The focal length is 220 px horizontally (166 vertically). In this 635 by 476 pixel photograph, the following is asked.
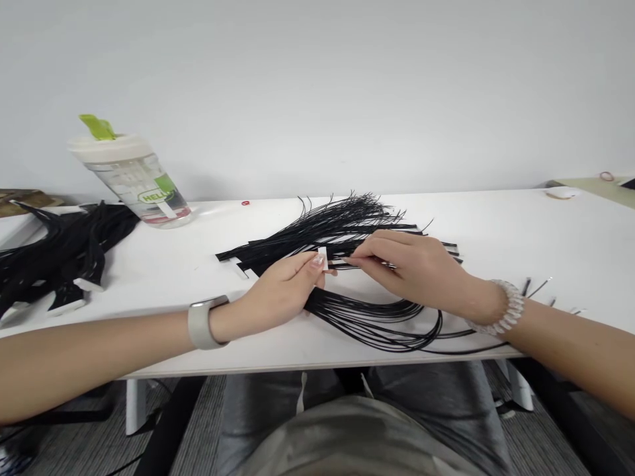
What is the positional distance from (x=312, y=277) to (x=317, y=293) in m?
0.027

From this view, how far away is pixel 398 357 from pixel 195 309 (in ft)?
0.614

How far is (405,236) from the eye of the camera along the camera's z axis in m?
0.183

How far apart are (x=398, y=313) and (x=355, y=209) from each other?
25.8 centimetres

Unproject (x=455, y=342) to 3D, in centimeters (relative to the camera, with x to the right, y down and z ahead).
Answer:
(13.0, 13.1, 20.1)

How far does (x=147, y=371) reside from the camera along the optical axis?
19.4 centimetres

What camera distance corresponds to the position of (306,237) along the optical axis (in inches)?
13.49

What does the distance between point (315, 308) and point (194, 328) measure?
10.2 cm

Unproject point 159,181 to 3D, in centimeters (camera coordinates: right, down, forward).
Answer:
(-25.2, -12.2, 35.7)

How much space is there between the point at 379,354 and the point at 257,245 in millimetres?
234

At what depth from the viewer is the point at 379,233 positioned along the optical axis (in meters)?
0.198

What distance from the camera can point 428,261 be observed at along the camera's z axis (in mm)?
162

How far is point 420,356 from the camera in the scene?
19.3 centimetres

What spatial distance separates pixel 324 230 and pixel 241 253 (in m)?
0.134

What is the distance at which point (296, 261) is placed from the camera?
8.55 inches

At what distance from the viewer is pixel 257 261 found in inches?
11.91

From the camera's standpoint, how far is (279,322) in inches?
7.41

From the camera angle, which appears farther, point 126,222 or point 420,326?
point 126,222

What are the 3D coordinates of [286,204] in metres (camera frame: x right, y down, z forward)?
(-0.067, -0.097, 0.469)
